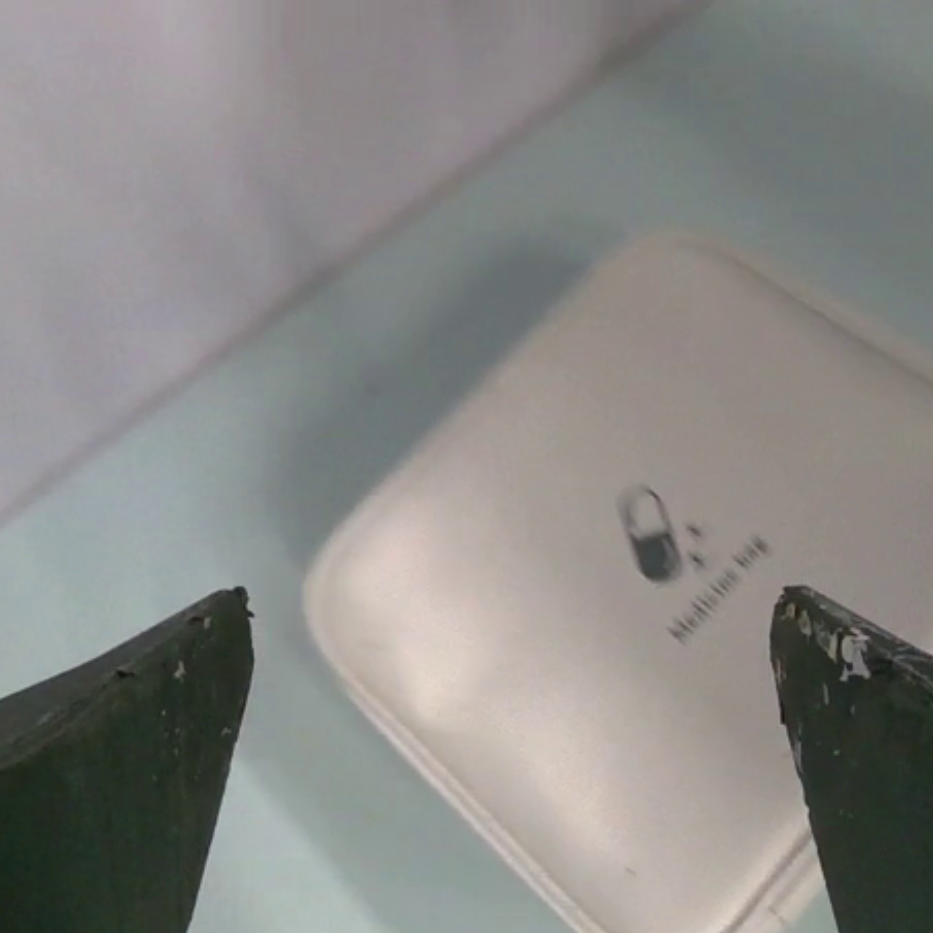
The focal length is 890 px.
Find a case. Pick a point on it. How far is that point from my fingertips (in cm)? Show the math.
Where the fingertips would meet: at (508, 610), depth ≈ 14.9 cm
Case: at (715, 448), depth ≈ 35.6 cm
Ahead = object depth - fingertip depth = 35.6 - 14.9 = 20.7 cm
Right of the fingertips ≈ 8.0 cm
Down from the fingertips ≈ -3.8 cm
Straight-line distance = √(ahead² + right² + down²) = √(20.7² + 8.0² + (-3.8)²) = 22.5 cm
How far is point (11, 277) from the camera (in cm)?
42.3
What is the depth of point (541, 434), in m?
0.374
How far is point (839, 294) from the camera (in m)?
0.469
